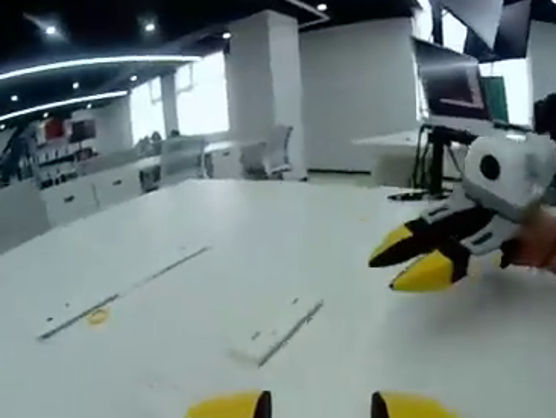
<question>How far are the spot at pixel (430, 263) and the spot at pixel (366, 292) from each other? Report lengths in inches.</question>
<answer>about 6.2 in</answer>
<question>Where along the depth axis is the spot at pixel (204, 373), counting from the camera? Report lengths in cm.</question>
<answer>about 28.6 cm</answer>
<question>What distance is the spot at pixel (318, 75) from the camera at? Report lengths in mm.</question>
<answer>about 4827 mm</answer>
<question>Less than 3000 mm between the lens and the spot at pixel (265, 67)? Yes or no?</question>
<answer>no</answer>
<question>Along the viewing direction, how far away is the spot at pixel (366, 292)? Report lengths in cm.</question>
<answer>about 39.2 cm</answer>
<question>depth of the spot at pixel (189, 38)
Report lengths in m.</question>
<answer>about 4.528 m</answer>
